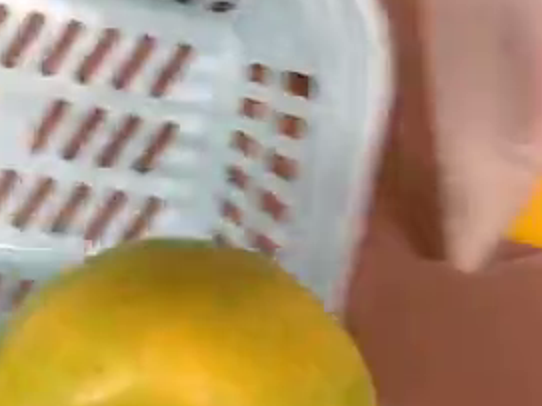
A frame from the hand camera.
Question: Guess how far pixel column 287, row 243 is from the lens. A rough figure will do.
Answer: approx. 32cm

Question: Tell me how far into the scene pixel column 489, row 67 sits, measured from the camera. A rough figure will do.
Answer: approx. 37cm

Question: does pixel column 63, row 173 sit further than 90cm away from the lens
Return a boolean.
Answer: false

Question: camera to pixel column 29, row 65 longer than camera to pixel column 181, row 287? Return a boolean.
Answer: true

Question: Find the distance between pixel column 489, row 67 and pixel column 233, row 83. A rough figure will do.
Answer: approx. 14cm

Question: How far is pixel column 287, row 243 to pixel column 63, row 173? A rough figure will do.
Answer: approx. 20cm

